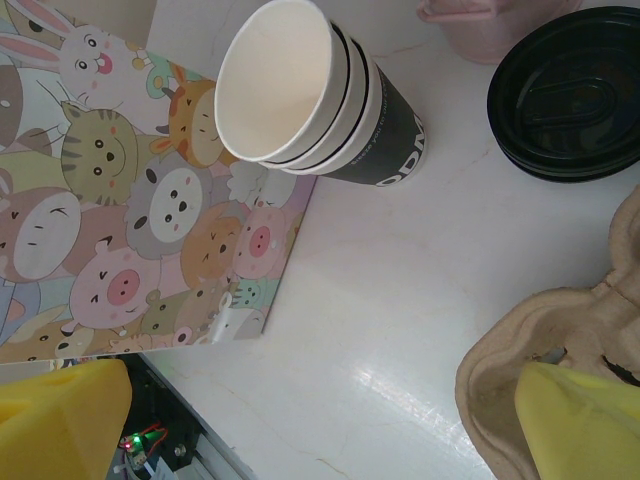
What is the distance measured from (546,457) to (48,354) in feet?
0.84

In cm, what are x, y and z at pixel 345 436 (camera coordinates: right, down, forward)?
(2.3, 16.4, 32.6)

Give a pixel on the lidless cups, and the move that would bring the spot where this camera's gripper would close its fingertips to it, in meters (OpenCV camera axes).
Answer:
[300, 90], offset (-0.013, -0.131, 0.161)

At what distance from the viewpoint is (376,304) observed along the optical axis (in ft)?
1.04

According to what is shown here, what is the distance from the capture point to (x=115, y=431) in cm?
9.0

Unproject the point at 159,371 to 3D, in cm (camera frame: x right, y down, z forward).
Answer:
(-20.4, 16.9, 50.3)

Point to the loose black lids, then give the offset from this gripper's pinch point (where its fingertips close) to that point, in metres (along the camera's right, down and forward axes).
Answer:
(570, 95), offset (0.144, -0.117, 0.130)

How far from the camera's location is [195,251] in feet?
0.95

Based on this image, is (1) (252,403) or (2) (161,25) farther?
(2) (161,25)

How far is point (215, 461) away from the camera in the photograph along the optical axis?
0.42m

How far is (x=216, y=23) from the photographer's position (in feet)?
1.60

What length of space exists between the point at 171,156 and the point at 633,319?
26.0 centimetres

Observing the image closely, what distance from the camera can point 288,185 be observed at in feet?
1.11

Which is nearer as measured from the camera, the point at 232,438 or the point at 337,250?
the point at 337,250

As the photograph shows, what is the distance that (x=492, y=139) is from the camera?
273 mm

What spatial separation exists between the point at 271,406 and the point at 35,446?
1.110ft

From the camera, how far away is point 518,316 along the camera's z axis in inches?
7.94

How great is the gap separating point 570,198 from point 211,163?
0.761 feet
